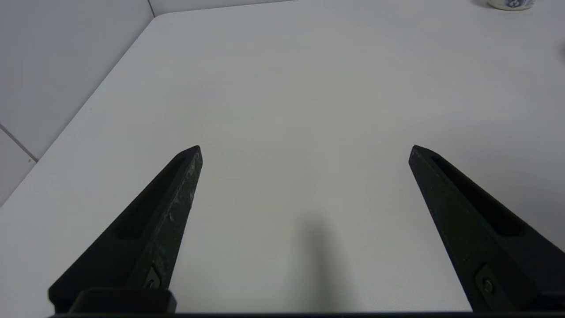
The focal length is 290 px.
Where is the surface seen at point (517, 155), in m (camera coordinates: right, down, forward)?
(0.213, -0.005, 0.255)

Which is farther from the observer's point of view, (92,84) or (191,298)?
(92,84)

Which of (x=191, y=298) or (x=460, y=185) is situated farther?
(x=191, y=298)

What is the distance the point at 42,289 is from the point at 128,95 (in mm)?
264

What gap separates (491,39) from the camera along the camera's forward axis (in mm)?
392

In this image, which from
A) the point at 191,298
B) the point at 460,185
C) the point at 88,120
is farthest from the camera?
the point at 88,120

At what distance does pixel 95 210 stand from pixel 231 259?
15.0 cm

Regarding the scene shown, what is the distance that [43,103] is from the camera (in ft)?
1.12

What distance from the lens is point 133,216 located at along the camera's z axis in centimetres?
8.1

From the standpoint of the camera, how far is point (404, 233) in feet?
0.73

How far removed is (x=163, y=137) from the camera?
0.33 metres

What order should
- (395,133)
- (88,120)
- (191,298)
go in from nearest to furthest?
(191,298) → (395,133) → (88,120)

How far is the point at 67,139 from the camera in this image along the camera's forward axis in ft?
1.15

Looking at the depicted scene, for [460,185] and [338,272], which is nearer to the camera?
[460,185]

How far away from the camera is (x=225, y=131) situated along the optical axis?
325 mm

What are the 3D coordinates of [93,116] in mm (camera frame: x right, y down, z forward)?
(-251, -59, 375)

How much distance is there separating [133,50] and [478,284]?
575 mm

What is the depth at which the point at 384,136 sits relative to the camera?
0.956 feet

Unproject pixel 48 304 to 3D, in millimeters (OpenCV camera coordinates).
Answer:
(-178, 110, 215)

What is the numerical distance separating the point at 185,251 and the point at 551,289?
22.5 centimetres

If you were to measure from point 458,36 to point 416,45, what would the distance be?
0.07 meters

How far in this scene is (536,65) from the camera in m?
0.34
